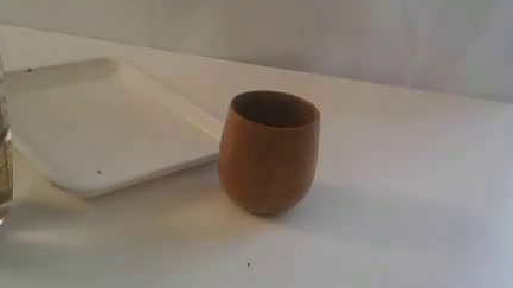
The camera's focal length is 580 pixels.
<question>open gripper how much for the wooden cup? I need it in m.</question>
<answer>about 0.07 meters</answer>
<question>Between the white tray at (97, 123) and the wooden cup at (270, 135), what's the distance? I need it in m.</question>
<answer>about 0.21 meters</answer>
